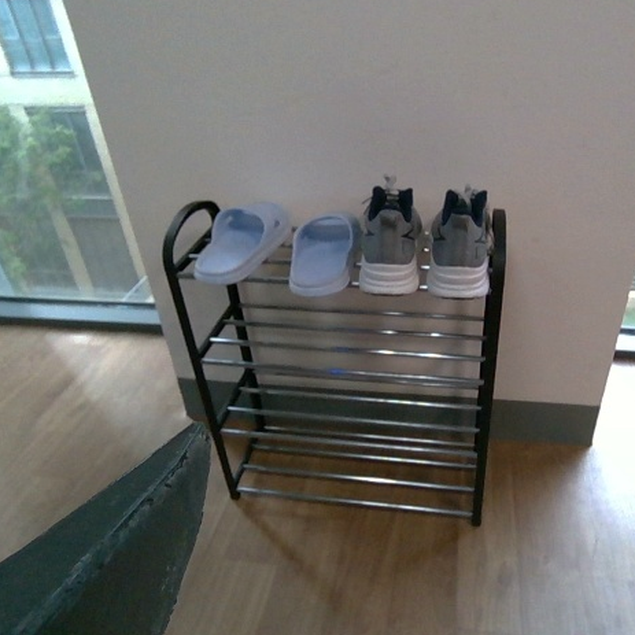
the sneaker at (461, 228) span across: 3 in
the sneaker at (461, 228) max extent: 5 in
